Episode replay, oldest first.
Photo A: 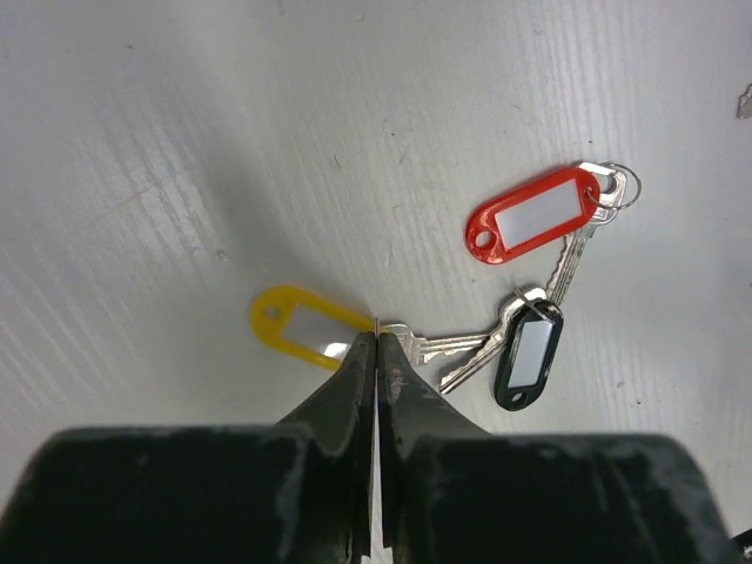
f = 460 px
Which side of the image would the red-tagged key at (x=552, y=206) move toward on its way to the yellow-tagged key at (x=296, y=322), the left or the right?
Left
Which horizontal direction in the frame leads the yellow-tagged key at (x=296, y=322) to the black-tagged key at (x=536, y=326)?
Right
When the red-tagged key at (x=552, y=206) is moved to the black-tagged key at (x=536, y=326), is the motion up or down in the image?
Down
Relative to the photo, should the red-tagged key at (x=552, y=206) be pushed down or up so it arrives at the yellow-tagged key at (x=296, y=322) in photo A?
Down
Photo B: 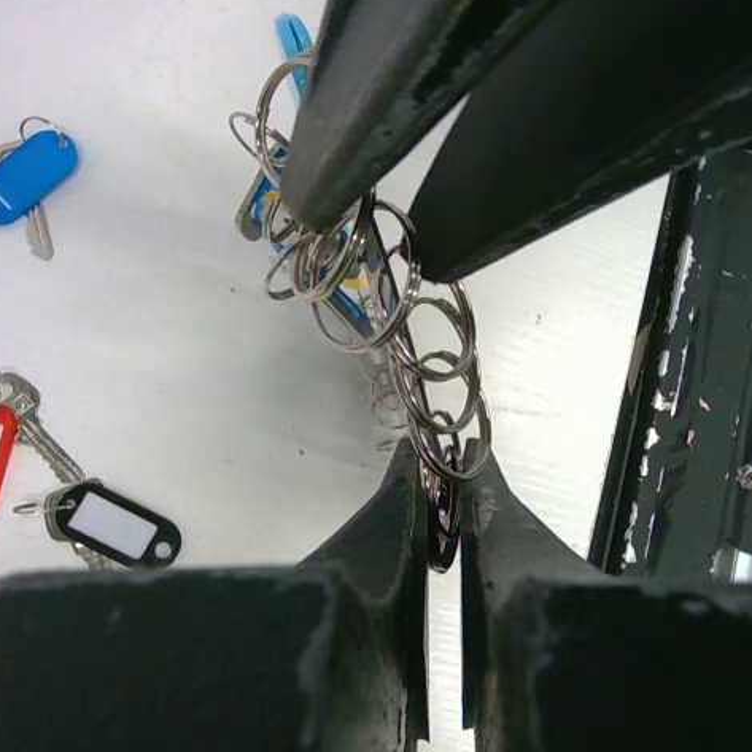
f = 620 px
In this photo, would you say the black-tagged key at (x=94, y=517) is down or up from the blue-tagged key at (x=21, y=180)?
Down
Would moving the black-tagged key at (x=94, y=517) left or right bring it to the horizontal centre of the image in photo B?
Right
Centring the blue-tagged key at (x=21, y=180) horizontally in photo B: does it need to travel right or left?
Right
